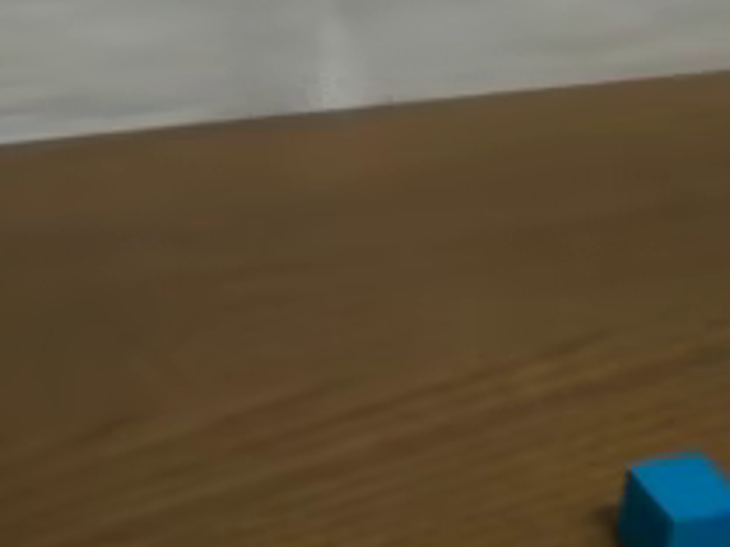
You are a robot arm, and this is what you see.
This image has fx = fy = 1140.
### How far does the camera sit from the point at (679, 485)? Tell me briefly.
I'd say 369 millimeters.

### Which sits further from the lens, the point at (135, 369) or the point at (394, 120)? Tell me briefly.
Farther: the point at (394, 120)

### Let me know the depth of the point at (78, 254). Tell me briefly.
Roughly 523 millimeters from the viewpoint.

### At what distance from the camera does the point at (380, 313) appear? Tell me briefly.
The camera is 495 millimeters from the point at (380, 313).

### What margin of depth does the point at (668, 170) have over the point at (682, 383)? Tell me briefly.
Something like 179 millimeters.

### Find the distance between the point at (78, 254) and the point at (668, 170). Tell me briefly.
Straight line: 324 millimeters.

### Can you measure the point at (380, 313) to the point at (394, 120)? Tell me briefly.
That's roughly 218 millimeters.

